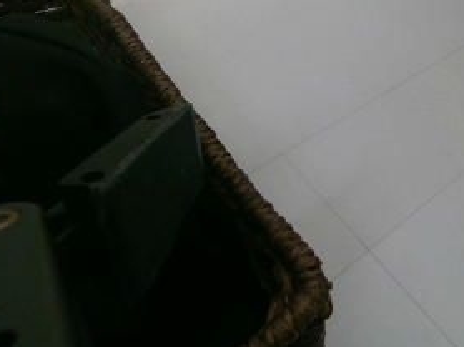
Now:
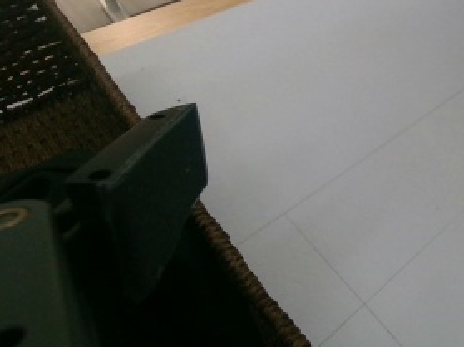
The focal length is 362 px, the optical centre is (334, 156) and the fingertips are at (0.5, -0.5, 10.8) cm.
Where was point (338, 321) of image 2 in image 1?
[341, 265]
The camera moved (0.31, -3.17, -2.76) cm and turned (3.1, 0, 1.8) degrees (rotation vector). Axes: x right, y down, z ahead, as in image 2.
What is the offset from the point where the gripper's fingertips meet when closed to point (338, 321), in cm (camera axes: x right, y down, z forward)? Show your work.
In image 1: (341, 265)
Lens distortion: small
Corrected for the turn = (341, 265) rotated by (-3.1, 0, -1.8) degrees = (345, 286)
Disparity in y = 286 - 321 = -35 px
Pixels from centre = 286 - 156 = 130 px
Depth = (focal length * move down - pixels from centre * move ahead) / disparity = (362 * (-3.17) - 130 * (-2.76)) / (-35) = (-1147.54 - (-358.8)) / (-35) = -788.74 / (-35) = 22.5 cm
Right of the camera = (x - centre x) * depth / focal length = (338 - 334) * 22.5 / 362 = 0.2 cm
Down from the camera = (y - centre y) * depth / focal length = (321 - 156) * 22.5 / 362 = 10.3 cm
Offset = (right, down, depth) - fingertips = (0.2, 10.3, 22.5) - (0.5, -0.5, 10.8) = (-0.3, 10.8, 11.7) cm
Between the fingers? no
